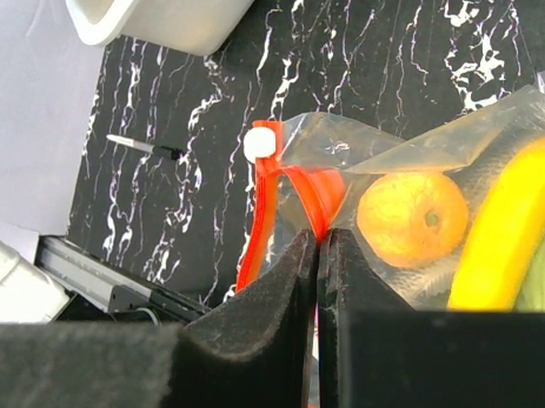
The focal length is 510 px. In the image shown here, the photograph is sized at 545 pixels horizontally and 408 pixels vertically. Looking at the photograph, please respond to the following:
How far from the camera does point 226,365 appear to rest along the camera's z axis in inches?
1.89

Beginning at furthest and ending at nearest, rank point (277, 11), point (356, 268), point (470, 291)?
point (277, 11), point (470, 291), point (356, 268)

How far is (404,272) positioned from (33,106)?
2.248 feet

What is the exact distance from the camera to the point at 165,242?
2.111 feet

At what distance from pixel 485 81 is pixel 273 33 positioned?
0.831 feet

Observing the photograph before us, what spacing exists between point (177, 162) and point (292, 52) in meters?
0.21

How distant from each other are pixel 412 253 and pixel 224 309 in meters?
0.20

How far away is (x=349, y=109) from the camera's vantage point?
18.52 inches

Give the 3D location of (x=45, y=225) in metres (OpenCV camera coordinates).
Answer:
(-0.344, 0.031, 0.843)

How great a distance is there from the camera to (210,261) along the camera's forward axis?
584 mm

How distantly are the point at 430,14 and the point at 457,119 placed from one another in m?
0.10

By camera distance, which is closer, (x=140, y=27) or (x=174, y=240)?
(x=140, y=27)

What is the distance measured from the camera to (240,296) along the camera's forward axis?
0.10 m

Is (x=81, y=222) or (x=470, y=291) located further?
(x=81, y=222)

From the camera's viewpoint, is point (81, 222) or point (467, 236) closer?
point (467, 236)

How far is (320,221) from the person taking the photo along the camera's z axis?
136mm

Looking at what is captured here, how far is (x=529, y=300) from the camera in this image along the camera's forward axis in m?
0.26

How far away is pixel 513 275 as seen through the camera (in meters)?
0.25

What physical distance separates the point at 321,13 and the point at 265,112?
0.386 ft

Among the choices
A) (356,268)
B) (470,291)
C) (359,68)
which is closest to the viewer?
(356,268)

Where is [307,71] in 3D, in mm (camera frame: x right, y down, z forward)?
(36, -134, 511)

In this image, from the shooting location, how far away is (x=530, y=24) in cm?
35.9

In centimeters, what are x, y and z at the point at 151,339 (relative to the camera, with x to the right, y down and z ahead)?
(-0.8, 0.9, 3.7)
